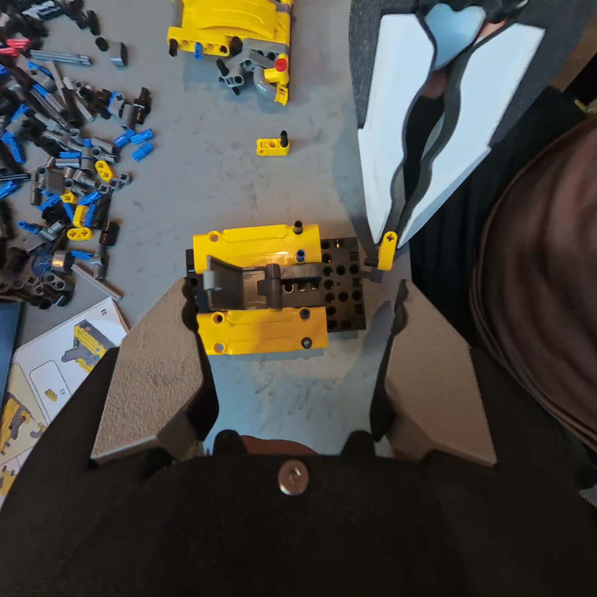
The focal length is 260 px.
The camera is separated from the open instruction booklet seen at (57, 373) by 6.6 inches.
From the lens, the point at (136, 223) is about 7.1 inches away.
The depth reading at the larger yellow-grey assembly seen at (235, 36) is 6.7 inches.
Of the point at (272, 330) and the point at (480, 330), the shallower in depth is the point at (272, 330).
